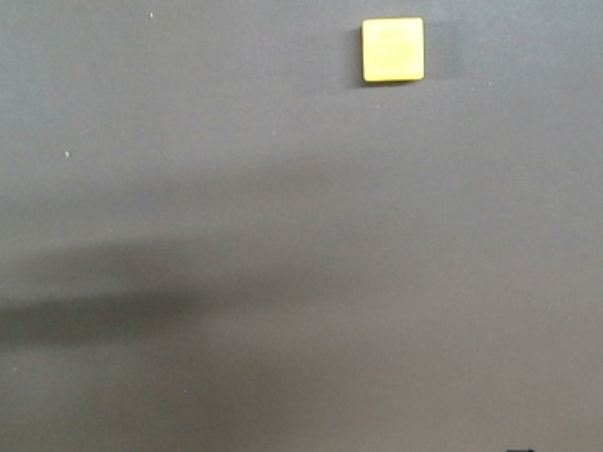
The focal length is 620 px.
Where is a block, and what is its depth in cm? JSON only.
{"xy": [392, 48], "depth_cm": 51.9}
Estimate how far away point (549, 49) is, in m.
0.556
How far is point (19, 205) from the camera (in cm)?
59.6
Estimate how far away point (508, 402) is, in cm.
64.7
